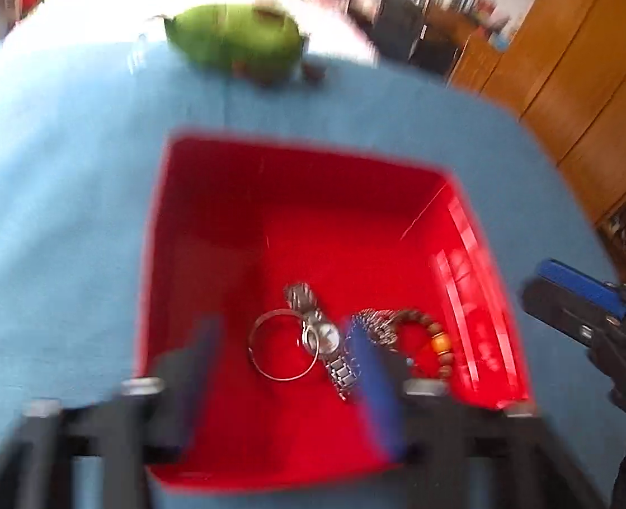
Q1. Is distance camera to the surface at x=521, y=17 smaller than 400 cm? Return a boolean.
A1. true

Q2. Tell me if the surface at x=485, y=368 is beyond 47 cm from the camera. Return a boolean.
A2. false

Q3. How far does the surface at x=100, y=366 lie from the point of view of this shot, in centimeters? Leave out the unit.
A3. 18.7

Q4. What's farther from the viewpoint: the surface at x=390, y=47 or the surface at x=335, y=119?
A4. surface at x=390, y=47

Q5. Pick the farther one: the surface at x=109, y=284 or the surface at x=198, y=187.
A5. surface at x=198, y=187

